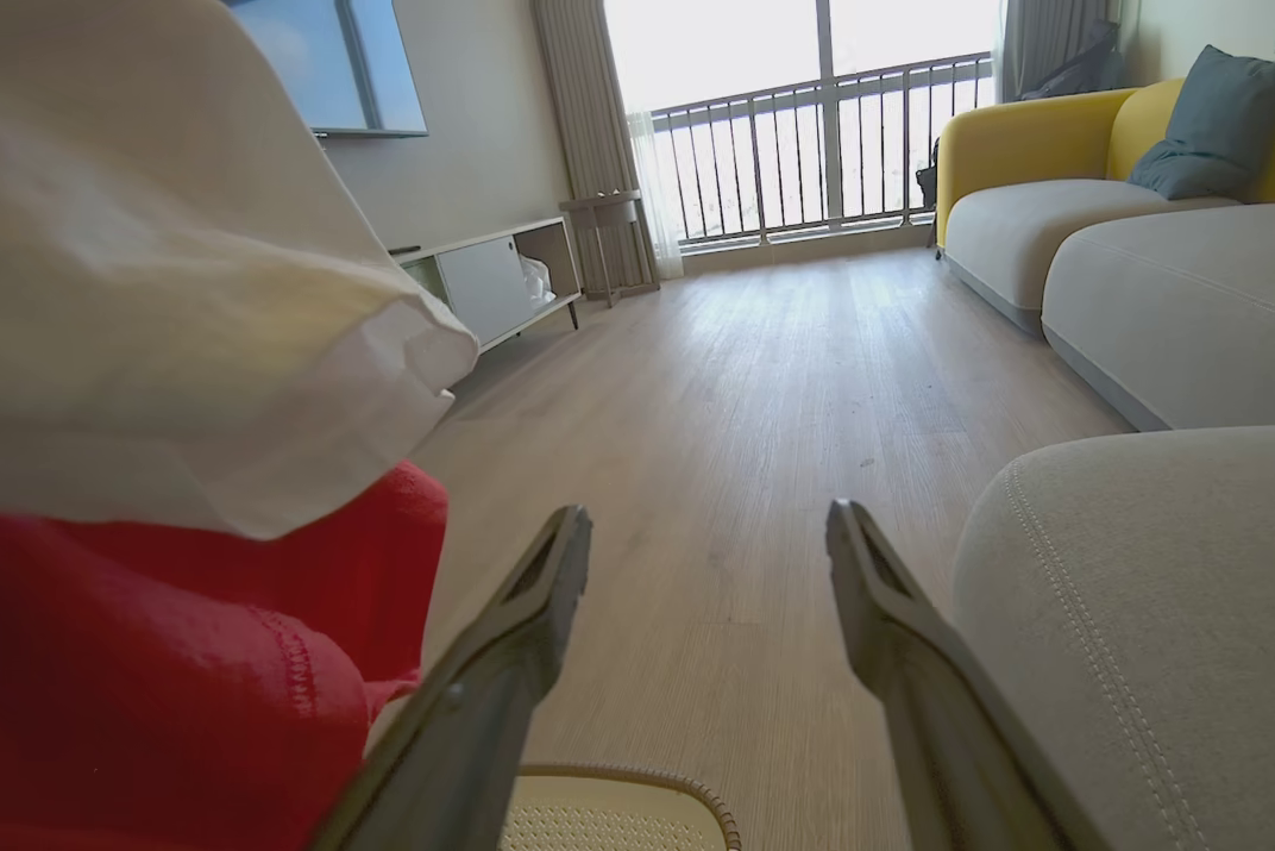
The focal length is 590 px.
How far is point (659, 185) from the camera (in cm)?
333.9
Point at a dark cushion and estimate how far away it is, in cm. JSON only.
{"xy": [1208, 156], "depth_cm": 139.0}
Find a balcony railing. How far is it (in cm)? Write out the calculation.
Pixel: (776, 171)
Edge pixels: (819, 80), (842, 227)
Span in the image = sqrt((842 - 819)^2 + (227 - 80)^2) = 149 px
Actual span: about 78.2 cm
Depth = focal length * actual span / span in the image = 590 * 78.2 / 149 = 309.7 cm
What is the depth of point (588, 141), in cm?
317.7
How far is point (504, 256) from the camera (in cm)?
207.2
